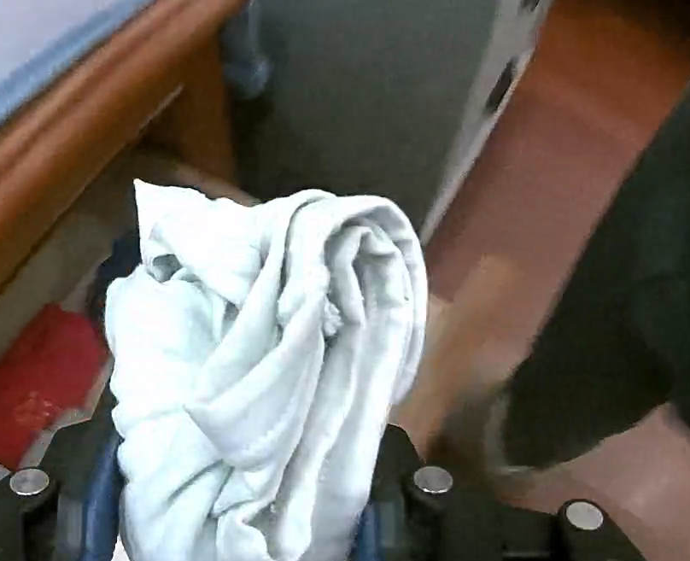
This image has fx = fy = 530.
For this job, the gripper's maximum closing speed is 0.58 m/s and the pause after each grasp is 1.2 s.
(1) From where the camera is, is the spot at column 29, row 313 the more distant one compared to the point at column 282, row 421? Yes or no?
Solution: Yes
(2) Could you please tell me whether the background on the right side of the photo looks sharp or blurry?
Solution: Blurry
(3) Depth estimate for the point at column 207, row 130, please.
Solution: 35.0 centimeters
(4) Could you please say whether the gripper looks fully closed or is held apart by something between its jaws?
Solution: Held apart by cloth
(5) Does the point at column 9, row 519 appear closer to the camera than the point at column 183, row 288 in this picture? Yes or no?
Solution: Yes
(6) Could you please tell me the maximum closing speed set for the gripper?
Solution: The gripper's maximum closing speed is 0.58 m/s.
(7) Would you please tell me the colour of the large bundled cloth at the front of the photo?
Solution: White
